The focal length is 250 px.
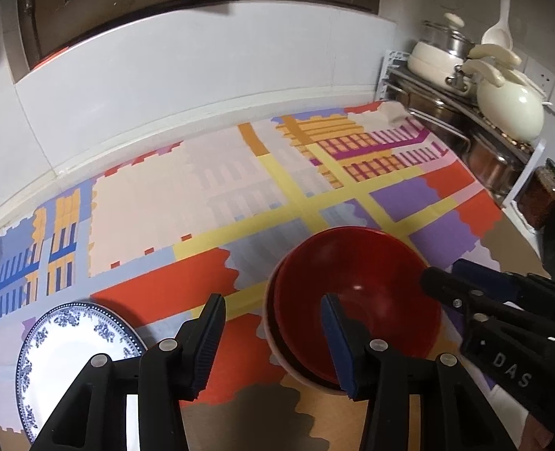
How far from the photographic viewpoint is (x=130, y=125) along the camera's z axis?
0.32 metres

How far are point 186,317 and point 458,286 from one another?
218 mm

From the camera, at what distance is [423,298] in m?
0.15

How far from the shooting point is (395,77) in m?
0.42

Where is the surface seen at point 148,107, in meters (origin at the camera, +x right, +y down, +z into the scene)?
(-0.203, -0.191, 0.319)

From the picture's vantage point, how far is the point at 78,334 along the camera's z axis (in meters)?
0.16

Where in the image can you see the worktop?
[196,205]

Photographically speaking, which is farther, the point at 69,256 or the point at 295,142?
the point at 295,142

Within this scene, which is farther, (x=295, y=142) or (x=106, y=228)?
(x=295, y=142)

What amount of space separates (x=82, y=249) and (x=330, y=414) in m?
0.34

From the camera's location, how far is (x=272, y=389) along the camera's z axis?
0.17 metres

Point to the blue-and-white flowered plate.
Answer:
[65, 344]

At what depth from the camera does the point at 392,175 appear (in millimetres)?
348

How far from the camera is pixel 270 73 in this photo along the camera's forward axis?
37.6 centimetres

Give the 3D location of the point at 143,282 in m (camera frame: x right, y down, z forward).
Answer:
(-0.143, 0.059, 0.228)

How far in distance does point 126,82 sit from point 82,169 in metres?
0.16

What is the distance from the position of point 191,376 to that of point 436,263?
0.944 feet

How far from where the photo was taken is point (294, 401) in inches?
6.41

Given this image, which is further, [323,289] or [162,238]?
[162,238]
